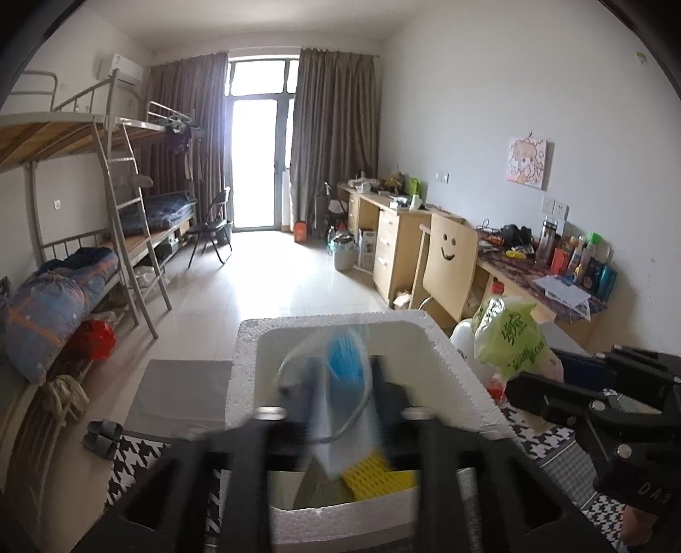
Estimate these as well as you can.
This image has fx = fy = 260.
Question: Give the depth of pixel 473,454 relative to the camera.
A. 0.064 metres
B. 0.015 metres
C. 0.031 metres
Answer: A

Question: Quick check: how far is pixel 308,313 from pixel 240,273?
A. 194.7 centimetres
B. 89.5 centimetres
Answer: B

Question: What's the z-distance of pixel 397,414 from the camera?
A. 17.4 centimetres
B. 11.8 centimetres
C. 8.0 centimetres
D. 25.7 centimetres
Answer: C

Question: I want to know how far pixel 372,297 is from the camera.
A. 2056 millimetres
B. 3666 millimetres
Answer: A

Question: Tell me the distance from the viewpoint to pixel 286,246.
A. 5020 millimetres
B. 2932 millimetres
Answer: B

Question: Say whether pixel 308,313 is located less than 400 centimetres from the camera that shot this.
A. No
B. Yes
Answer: B

